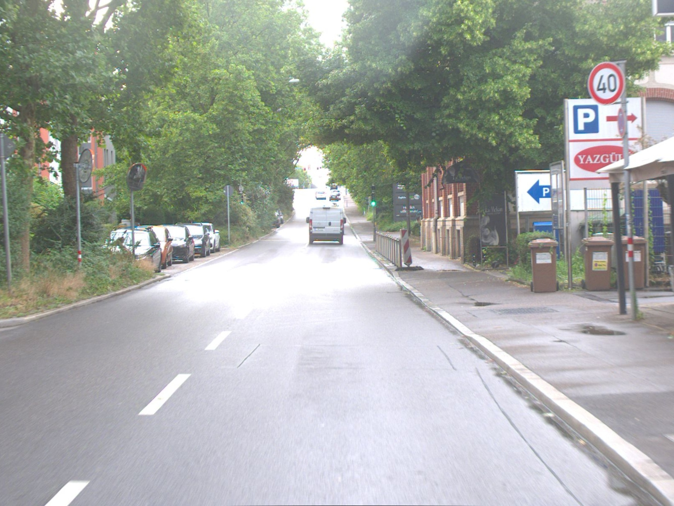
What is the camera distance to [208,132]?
245ft

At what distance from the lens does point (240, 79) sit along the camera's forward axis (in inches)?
2992

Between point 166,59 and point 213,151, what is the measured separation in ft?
109

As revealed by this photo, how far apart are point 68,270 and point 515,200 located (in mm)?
14953

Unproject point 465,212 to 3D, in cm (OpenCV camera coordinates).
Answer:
(482, -151, 5417)

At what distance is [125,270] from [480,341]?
17.8m

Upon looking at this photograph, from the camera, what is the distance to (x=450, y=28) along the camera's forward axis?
3794 cm

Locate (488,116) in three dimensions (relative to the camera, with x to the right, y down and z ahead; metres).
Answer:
(3.98, -3.56, 37.93)

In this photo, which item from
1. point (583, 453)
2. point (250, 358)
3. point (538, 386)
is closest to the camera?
point (583, 453)

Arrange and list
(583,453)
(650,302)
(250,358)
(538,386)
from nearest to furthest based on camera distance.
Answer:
1. (583,453)
2. (538,386)
3. (250,358)
4. (650,302)

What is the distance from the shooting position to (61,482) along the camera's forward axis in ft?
27.5

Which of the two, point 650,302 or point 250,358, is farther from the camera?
point 650,302

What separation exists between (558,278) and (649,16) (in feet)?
39.2

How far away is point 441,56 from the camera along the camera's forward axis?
38683mm

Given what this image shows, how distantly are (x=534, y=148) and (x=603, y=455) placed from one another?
28031 millimetres

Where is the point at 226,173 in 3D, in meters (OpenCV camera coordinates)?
(-5.93, -4.23, 77.04)

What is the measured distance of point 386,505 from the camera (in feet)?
26.0

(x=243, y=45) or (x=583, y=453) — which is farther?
(x=243, y=45)

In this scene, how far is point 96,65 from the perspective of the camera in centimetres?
2817

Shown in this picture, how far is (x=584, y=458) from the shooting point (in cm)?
949

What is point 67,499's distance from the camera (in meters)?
7.91

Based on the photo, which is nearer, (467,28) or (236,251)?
(467,28)

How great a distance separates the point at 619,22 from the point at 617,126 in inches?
395
